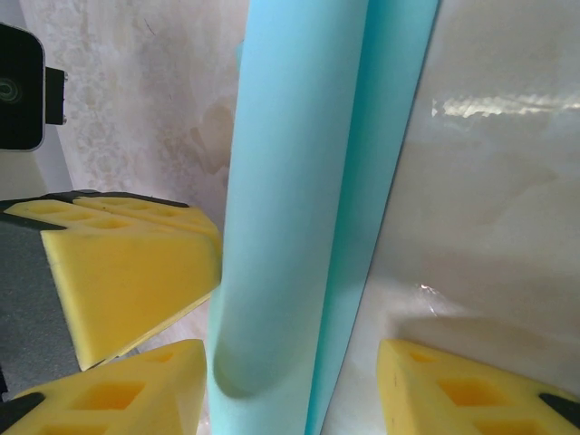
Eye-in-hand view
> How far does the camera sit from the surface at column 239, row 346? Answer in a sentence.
It's roughly 0.089 metres from the lens.
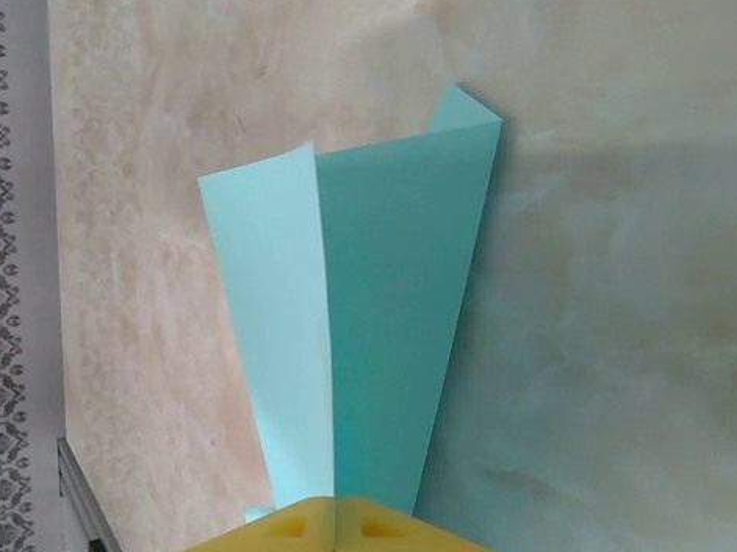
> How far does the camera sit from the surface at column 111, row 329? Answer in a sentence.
It's roughly 0.450 metres from the lens.
